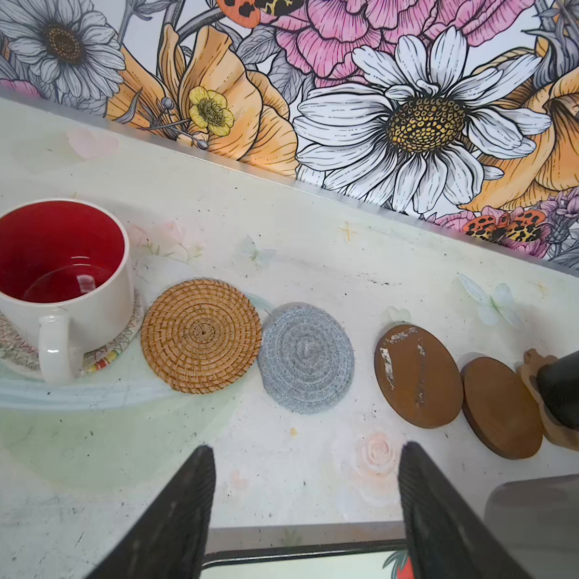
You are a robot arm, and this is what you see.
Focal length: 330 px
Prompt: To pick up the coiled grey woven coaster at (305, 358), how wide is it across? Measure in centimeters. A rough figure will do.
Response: Best guess: 10 centimeters.

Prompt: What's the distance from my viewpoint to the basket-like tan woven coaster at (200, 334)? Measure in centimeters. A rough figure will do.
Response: Estimated at 31 centimeters.

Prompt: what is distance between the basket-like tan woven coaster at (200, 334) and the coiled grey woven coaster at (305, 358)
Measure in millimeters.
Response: About 104 millimeters, straight-line.

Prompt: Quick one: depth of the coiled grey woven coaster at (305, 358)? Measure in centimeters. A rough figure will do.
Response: About 33 centimeters.

